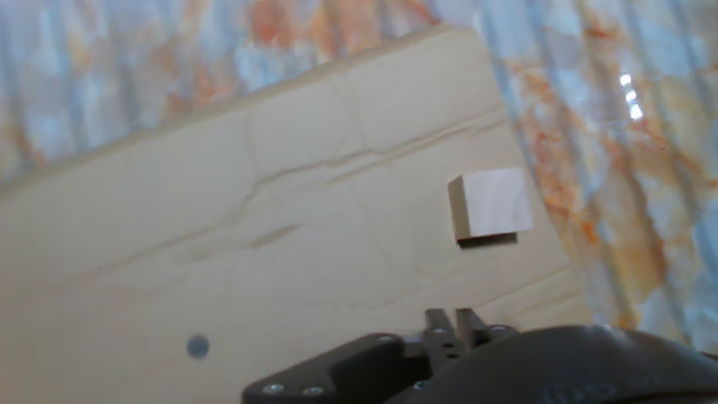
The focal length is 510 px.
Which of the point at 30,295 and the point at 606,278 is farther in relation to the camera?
the point at 606,278

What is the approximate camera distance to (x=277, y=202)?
1.386ft

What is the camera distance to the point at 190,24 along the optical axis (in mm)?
439

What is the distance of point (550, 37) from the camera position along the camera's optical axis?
0.465 meters

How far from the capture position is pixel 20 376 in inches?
15.42

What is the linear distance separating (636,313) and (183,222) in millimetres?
392

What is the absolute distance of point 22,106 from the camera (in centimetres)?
42.0

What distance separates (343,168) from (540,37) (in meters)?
0.218

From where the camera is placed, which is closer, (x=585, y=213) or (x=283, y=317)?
(x=283, y=317)

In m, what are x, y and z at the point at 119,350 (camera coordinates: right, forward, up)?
(-0.194, 0.400, -0.115)

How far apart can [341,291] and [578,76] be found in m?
0.287

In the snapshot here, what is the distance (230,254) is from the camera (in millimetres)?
415

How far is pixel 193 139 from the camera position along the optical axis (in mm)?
422

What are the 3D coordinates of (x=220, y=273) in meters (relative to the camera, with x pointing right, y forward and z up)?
(-0.119, 0.413, -0.056)

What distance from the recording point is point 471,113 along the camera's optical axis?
44.3cm

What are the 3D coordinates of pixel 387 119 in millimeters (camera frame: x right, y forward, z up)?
(18, 436, 73)

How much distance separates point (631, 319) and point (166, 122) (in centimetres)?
43.1

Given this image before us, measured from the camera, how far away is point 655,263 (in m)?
0.449

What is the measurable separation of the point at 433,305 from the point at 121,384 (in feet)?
0.834

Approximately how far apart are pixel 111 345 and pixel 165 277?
0.065 meters

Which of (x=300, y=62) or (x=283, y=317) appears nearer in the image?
(x=283, y=317)
